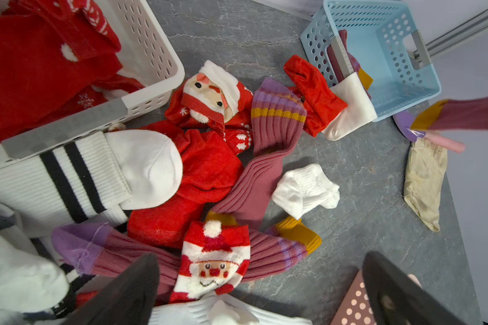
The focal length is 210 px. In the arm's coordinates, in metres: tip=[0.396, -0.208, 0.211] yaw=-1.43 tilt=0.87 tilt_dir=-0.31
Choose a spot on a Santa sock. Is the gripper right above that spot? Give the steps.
Santa sock: at (323, 106)
Going straight down, the gripper lands at: (190, 236)
Gap right in the image ≈ 0.185 m
Gap up in the image ≈ 0.173 m
Image right, in the arm's axes = (cos(yaw), sin(yaw)) = (cos(-1.43), sin(-1.43)) = (0.140, -0.990)
Image up, in the arm's axes = (-sin(yaw), cos(yaw)) = (0.990, 0.140)
Move = gap right × image right + gap up × image up = 0.185 × (0.140, -0.990) + 0.173 × (0.990, 0.140) = (0.197, -0.159) m
New position = tip + move = (0.396, -0.208) + (0.197, -0.159) = (0.593, -0.367) m
Distance to move = √(0.197² + (-0.159)²) = 0.253 m
Lined up (within 0.02 m)? 0.253 ≥ 0.02, so no
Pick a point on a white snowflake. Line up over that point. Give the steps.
White snowflake: at (89, 100)
Going straight down, the gripper lands at: (190, 236)
Gap right in the image ≈ -0.112 m
Gap up in the image ≈ 0.128 m
Image right, in the arm's axes = (cos(yaw), sin(yaw)) = (cos(-1.43), sin(-1.43)) = (0.140, -0.990)
Image up, in the arm's axes = (-sin(yaw), cos(yaw)) = (0.990, 0.140)
Move = gap right × image right + gap up × image up = -0.112 × (0.140, -0.990) + 0.128 × (0.990, 0.140) = (0.111, 0.129) m
New position = tip + move = (0.396, -0.208) + (0.111, 0.129) = (0.507, -0.079) m
Distance to move = √(0.111² + 0.129²) = 0.170 m
Lined up to begin with (within 0.02 m)? 0.170 ≥ 0.02, so no
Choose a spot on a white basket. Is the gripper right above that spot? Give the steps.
White basket: at (148, 56)
Going straight down, the gripper lands at: (190, 236)
Gap right in the image ≈ -0.065 m
Gap up in the image ≈ 0.194 m
Image right, in the arm's axes = (cos(yaw), sin(yaw)) = (cos(-1.43), sin(-1.43)) = (0.140, -0.990)
Image up, in the arm's axes = (-sin(yaw), cos(yaw)) = (0.990, 0.140)
Move = gap right × image right + gap up × image up = -0.065 × (0.140, -0.990) + 0.194 × (0.990, 0.140) = (0.183, 0.092) m
New position = tip + move = (0.396, -0.208) + (0.183, 0.092) = (0.579, -0.116) m
Distance to move = √(0.183² + 0.092²) = 0.205 m
Lined up (within 0.02 m)? 0.205 ≥ 0.02, so no
